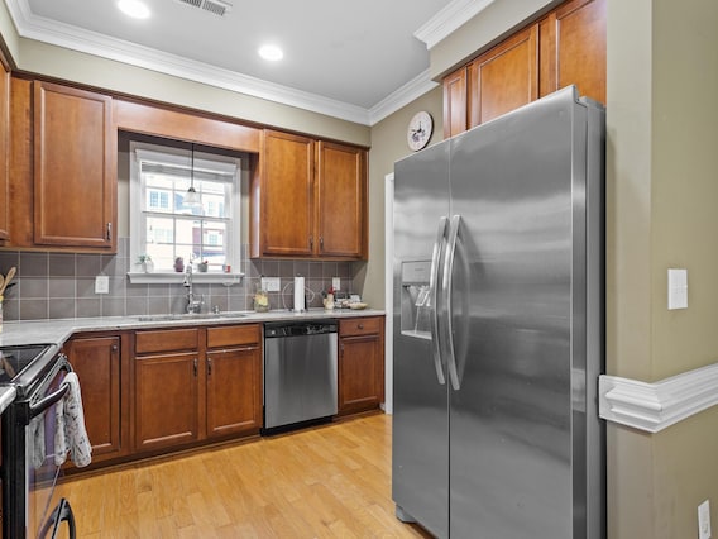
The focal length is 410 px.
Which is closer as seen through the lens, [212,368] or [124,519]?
[124,519]

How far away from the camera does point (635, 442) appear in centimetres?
130

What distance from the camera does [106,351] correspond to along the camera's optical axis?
8.70 feet

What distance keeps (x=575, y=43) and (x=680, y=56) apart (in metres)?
0.70

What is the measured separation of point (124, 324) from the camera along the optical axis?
2727 millimetres

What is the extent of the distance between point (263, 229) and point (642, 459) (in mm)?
3046

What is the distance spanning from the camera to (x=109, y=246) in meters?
2.95

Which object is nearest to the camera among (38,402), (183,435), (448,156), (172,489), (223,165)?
(38,402)

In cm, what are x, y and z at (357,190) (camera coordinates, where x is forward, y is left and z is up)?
(410, 2, 80)

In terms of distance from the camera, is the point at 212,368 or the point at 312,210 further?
the point at 312,210

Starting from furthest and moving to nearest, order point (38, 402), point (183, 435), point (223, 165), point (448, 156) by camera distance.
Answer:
point (223, 165), point (183, 435), point (448, 156), point (38, 402)

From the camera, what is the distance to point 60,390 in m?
1.42

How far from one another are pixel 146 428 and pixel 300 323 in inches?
50.7

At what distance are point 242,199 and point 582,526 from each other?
3419 millimetres

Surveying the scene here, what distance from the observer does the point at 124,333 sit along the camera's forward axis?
107 inches

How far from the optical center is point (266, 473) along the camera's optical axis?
2.62 m

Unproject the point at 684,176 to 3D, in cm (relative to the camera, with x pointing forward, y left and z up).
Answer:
(136, -110, 31)

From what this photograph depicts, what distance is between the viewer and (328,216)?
12.8 ft

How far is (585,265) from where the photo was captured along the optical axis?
135 centimetres

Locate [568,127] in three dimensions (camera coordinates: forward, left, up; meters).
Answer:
(1.34, -0.69, 0.47)

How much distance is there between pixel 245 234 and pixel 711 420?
11.3 ft

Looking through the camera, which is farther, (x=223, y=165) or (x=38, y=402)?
(x=223, y=165)

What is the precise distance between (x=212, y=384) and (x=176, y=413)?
0.98ft
